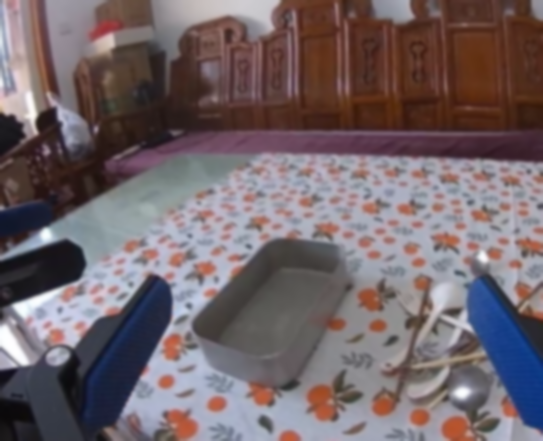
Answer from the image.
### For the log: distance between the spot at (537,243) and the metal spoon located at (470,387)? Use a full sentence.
The spot at (537,243) and the metal spoon located at (470,387) sit about 11.5 inches from each other.

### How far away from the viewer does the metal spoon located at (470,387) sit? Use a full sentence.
The image puts the metal spoon located at (470,387) at a depth of 11.5 inches.

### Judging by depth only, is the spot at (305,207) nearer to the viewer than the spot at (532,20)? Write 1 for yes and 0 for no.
1

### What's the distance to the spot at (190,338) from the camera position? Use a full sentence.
Measured from the camera, the spot at (190,338) is 17.7 inches away.

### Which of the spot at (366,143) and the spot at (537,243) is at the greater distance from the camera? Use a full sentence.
In this photo, of the spot at (366,143) and the spot at (537,243), the more distant one is the spot at (366,143).

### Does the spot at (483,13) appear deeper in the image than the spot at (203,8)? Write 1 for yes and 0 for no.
0

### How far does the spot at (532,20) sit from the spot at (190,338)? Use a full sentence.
The distance of the spot at (190,338) from the spot at (532,20) is about 60.6 inches.

